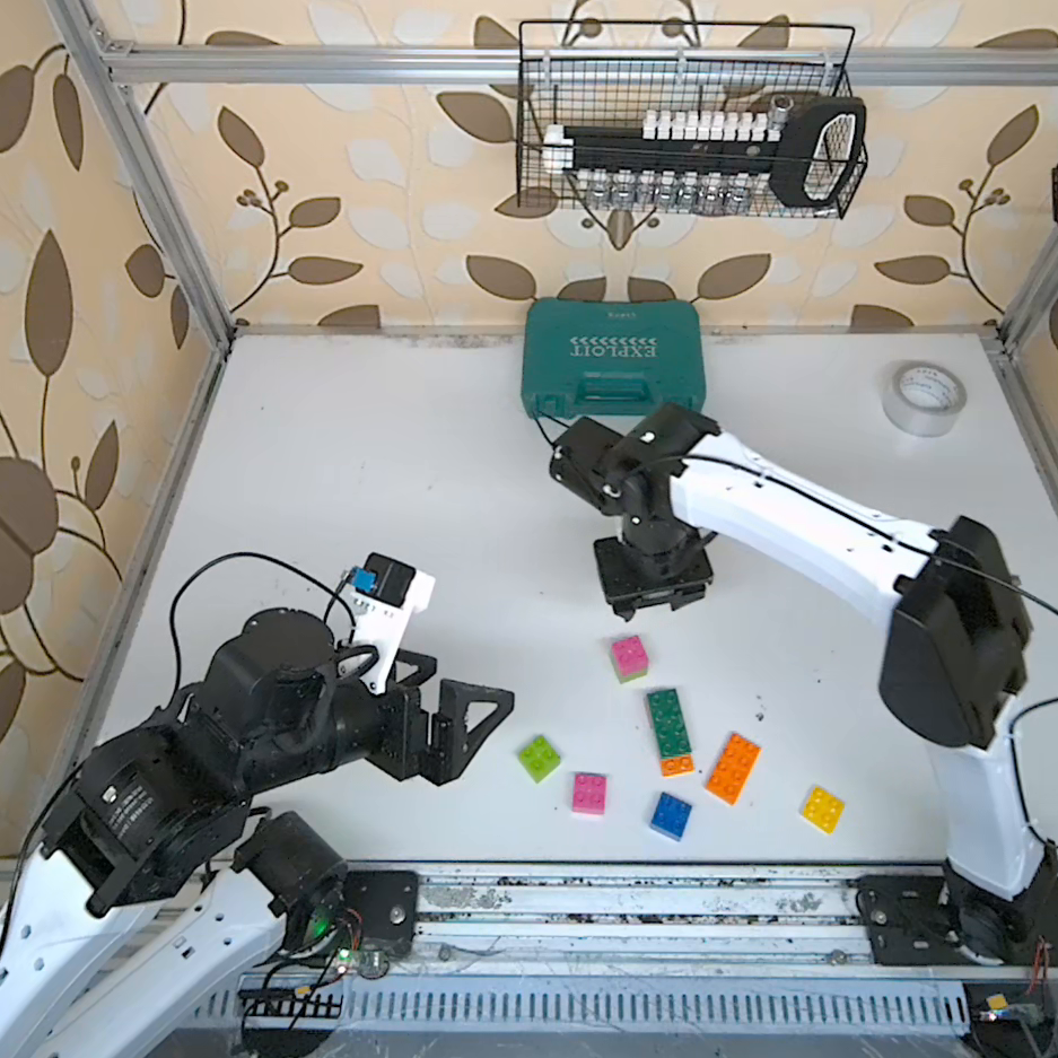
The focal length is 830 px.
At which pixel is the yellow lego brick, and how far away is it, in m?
(821, 807), 0.814 m
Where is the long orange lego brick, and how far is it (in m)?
(733, 761), 0.843 m
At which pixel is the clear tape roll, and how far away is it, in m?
(923, 398), 1.145 m
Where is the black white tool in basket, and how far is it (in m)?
(813, 152), 0.852 m
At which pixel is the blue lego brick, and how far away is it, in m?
(670, 814), 0.801 m
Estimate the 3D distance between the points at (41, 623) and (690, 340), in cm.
85.0
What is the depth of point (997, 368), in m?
1.207
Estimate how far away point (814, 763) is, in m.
0.843
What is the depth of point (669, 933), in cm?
75.1
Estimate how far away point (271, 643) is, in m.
0.492
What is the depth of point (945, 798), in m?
0.616
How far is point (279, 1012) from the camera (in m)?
0.739
